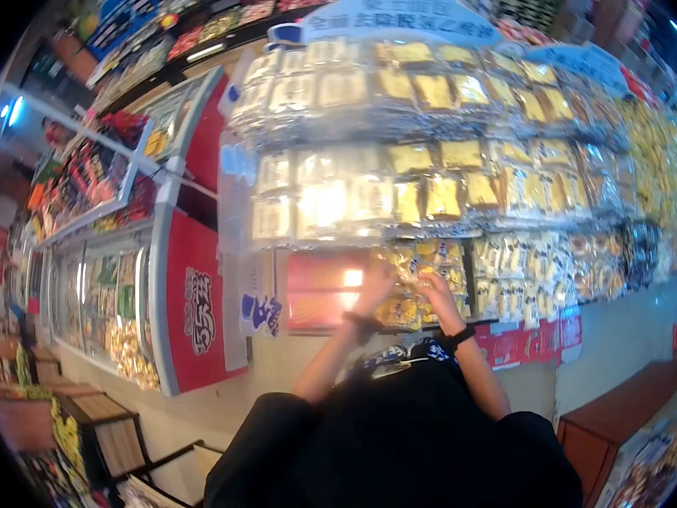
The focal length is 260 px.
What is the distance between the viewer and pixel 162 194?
90.5cm

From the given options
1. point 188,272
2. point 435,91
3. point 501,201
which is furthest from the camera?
point 188,272

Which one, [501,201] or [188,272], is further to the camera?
[188,272]

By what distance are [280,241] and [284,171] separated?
18.0cm

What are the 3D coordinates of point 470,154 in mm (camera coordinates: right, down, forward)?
(329, -253, 561)

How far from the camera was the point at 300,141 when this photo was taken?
1.939 feet

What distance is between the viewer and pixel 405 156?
23.70 inches

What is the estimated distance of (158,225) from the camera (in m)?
0.893

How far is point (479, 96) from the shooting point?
1.486ft

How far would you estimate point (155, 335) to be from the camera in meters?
0.779

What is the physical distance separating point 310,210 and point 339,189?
8.6 centimetres

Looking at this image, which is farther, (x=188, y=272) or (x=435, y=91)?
(x=188, y=272)

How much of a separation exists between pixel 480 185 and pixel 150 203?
1195mm

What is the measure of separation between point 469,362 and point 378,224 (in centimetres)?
34.6

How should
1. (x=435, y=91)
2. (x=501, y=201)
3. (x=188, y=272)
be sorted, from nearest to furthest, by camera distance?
(x=435, y=91), (x=501, y=201), (x=188, y=272)

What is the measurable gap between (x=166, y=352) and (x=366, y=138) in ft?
3.365

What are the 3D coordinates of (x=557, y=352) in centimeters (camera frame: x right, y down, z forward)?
(144.5, 66.1, 117.5)

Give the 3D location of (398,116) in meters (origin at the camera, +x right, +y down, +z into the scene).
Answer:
(0.131, -0.308, 0.515)

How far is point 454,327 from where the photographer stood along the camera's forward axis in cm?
46.1

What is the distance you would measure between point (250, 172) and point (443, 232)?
51.1cm

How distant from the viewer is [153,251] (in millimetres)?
874

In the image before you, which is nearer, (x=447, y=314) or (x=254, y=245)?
(x=447, y=314)

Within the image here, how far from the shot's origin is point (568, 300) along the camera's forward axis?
0.493 m
